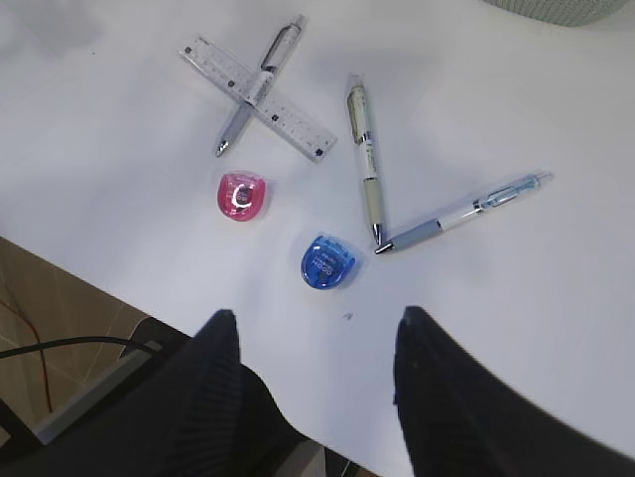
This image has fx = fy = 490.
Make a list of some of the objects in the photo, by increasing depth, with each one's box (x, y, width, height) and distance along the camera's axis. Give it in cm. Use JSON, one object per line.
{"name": "pen", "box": [375, 172, 178, 82], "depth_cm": 38.4}
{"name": "blue plastic sharpener", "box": [301, 236, 55, 53], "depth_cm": 38.4}
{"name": "pink plastic sharpener", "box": [217, 172, 49, 50], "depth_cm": 40.6}
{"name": "pen", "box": [347, 76, 37, 168], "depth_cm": 41.4}
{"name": "clear plastic ruler", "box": [180, 36, 156, 125], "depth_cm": 42.4}
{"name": "pen", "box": [216, 16, 89, 141], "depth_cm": 43.4}

